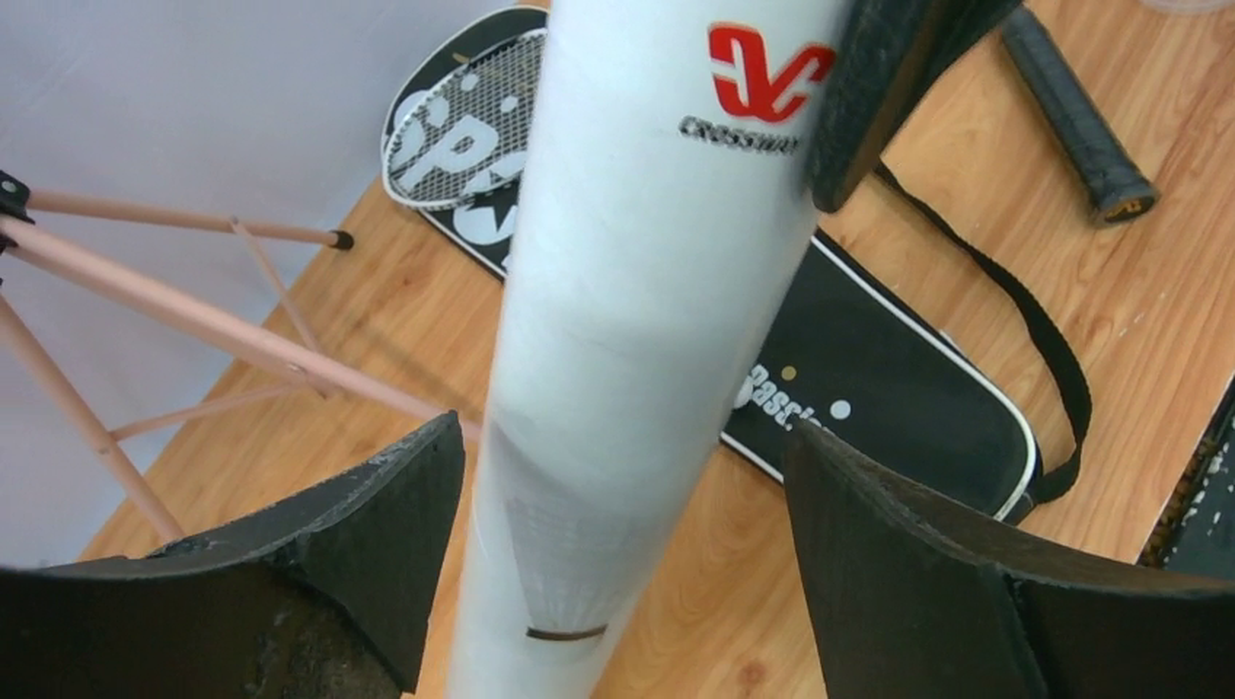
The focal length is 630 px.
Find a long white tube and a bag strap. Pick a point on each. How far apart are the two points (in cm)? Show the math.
Long white tube: pixel (666, 211), depth ≈ 10.2 cm
Bag strap: pixel (1056, 481), depth ≈ 29.4 cm
Offset across the image ≈ 21.2 cm
Depth offset = 29.4 - 10.2 = 19.2 cm
Total distance = √(offset across the image² + depth offset²) = √(21.2² + 19.2²) = 28.6 cm
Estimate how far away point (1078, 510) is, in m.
0.30
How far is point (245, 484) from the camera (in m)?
0.56
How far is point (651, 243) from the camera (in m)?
0.10
